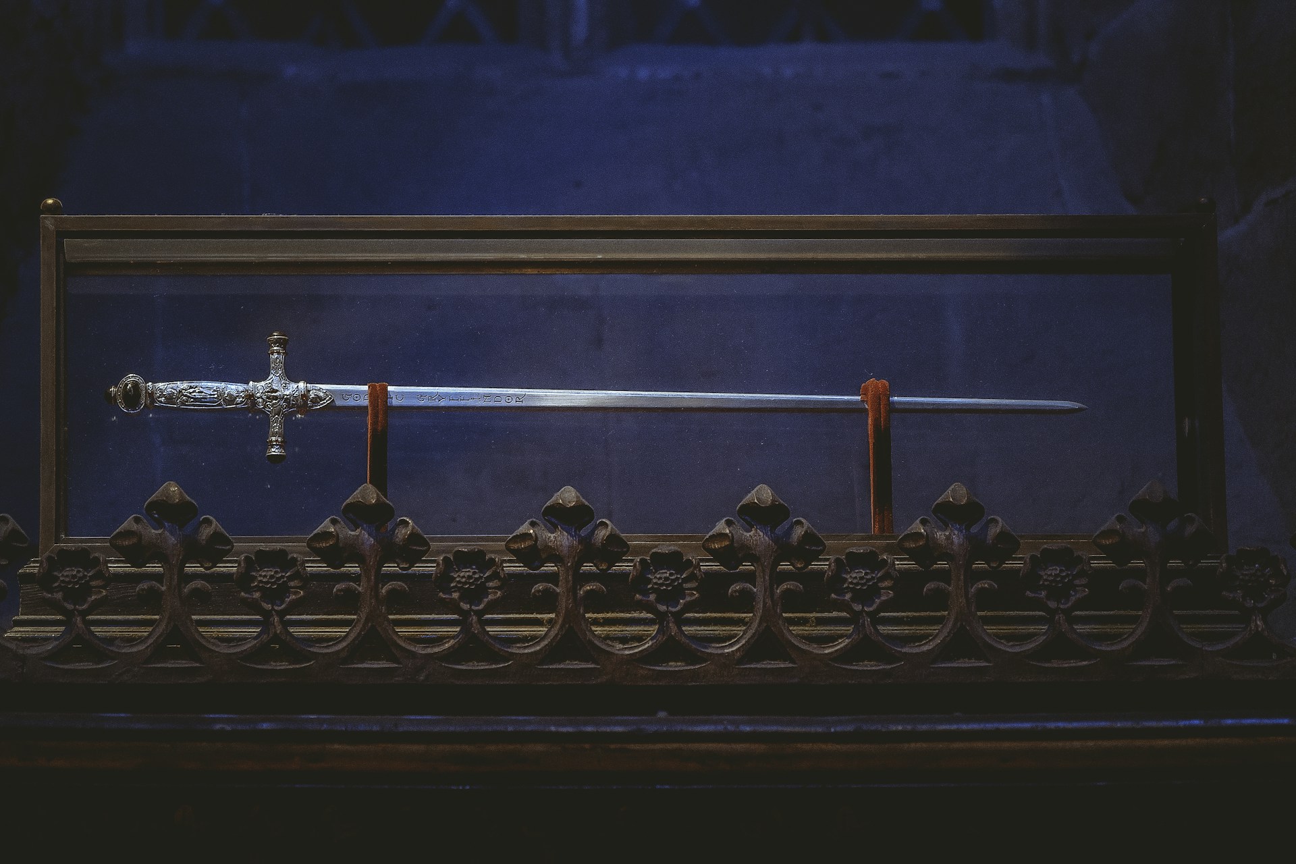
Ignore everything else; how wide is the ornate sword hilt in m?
0.11 m
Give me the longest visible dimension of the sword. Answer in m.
0.91 m
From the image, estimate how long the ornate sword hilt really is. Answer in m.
0.21 m
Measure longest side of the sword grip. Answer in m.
0.13 m
